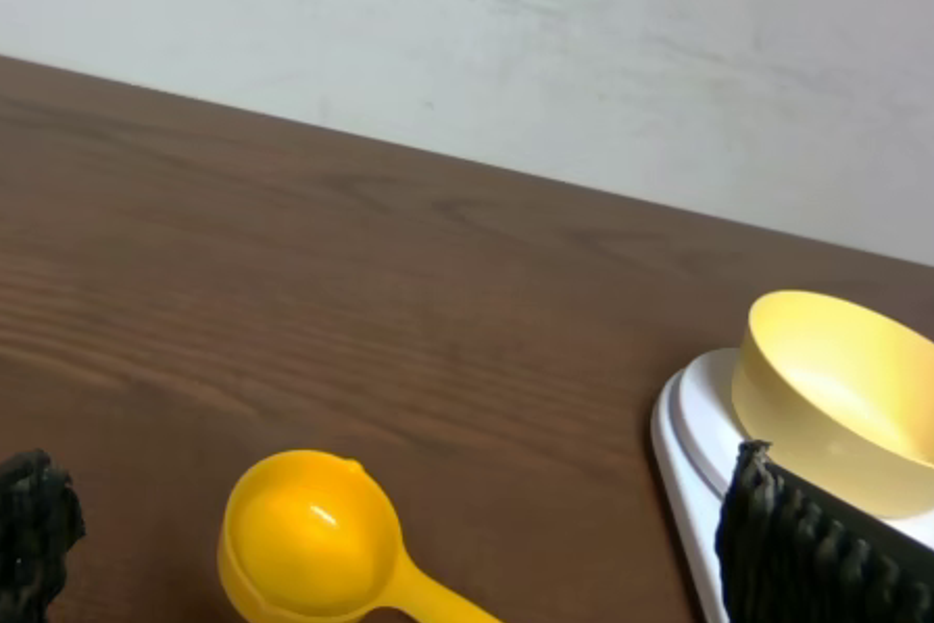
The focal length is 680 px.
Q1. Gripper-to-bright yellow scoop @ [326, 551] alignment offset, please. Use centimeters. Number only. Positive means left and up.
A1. [2.8, -13.0]

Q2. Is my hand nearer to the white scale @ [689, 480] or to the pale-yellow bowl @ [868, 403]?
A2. white scale

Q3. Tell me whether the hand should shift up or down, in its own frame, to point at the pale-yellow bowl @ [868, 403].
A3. down

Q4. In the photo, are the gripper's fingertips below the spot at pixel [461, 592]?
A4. no

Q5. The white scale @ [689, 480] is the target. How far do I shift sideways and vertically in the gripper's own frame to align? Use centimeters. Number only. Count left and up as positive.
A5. [-13.1, -15.5]

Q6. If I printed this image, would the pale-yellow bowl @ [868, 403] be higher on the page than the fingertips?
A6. yes

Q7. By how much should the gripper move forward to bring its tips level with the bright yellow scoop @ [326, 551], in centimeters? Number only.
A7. 10.3

